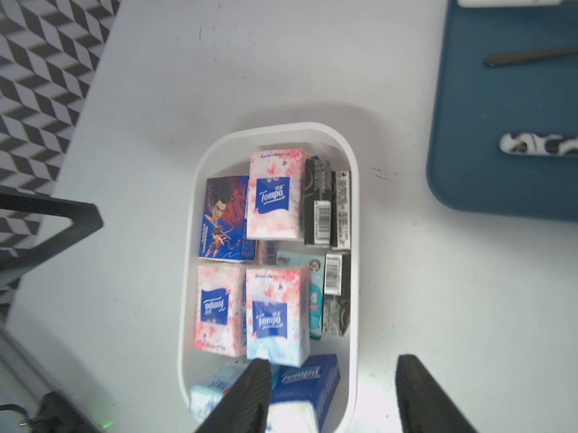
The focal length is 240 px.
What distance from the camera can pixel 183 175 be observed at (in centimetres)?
33.1

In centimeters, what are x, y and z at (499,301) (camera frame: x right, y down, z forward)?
(17.2, 6.4, 18.1)

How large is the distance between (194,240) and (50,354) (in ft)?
1.159

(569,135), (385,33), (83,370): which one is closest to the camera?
(569,135)

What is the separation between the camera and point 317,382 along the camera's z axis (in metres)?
0.186

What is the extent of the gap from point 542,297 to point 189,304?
0.297 metres

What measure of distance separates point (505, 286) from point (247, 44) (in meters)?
0.365

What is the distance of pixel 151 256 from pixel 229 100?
216 millimetres

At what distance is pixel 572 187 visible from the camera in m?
0.168

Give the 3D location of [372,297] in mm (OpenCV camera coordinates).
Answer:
(80, 72, 223)

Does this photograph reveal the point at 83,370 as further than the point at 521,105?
Yes

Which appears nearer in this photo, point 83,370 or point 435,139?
point 435,139

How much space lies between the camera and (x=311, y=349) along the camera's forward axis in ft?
0.765

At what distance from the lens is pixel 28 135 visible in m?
0.441

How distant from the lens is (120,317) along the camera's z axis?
0.347 m

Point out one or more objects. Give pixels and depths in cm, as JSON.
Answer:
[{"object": "blue tray", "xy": [516, 112], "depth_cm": 18.8}, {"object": "white storage box", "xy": [203, 167], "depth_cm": 25.4}]

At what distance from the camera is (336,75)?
0.854 ft

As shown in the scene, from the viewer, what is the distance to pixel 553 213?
16.9 centimetres
